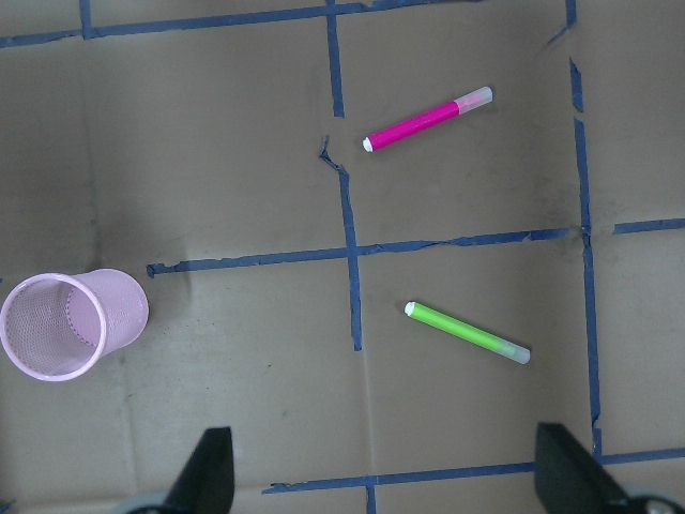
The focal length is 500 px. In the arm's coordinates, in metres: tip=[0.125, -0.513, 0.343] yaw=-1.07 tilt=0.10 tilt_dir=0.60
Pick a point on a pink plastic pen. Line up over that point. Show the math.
Pink plastic pen: at (482, 96)
Going straight down, the gripper lands at: (361, 314)
Gap right in the image: about 0.121 m
Gap up in the image: about 0.214 m
Image right, in the arm's axes = (cos(yaw), sin(yaw)) = (cos(-1.07), sin(-1.07)) = (0.480, -0.877)
Image up, in the arm's axes = (-sin(yaw), cos(yaw)) = (0.877, 0.480)
Move = gap right * image right + gap up * image up = 0.121 * (0.480, -0.877) + 0.214 * (0.877, 0.480) = (0.246, -0.003) m
Goal = tip + move = (0.125, -0.513) + (0.246, -0.003) = (0.371, -0.516) m
Distance to move = sqrt(0.246^2 + (-0.003)^2) = 0.246 m
Lined up before moving (within 0.02 m)? 0.246 >= 0.02, so no
